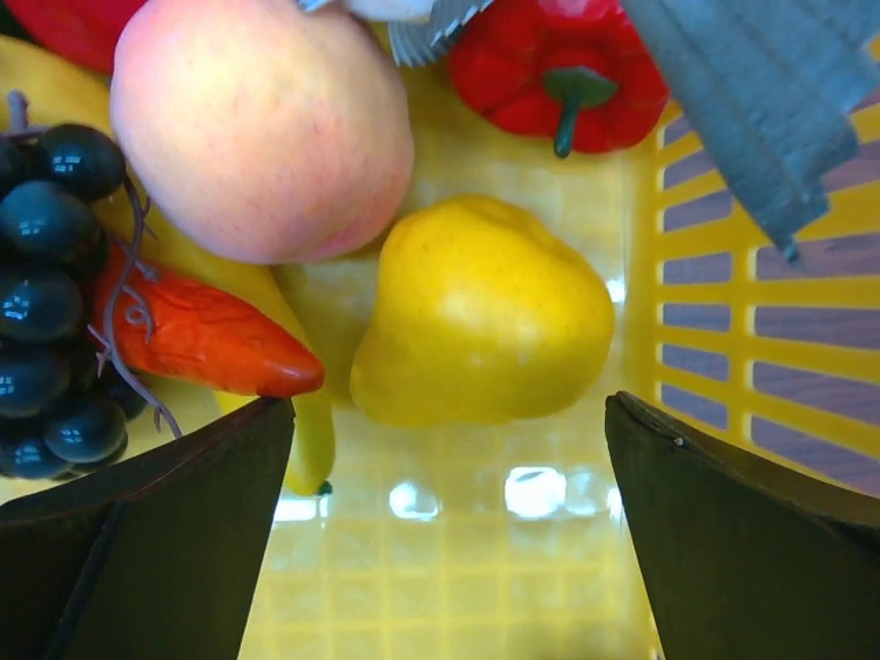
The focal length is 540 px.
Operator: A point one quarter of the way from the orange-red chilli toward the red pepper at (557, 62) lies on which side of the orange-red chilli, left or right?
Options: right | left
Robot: right
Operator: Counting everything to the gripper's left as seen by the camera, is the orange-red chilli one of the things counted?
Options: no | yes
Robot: yes
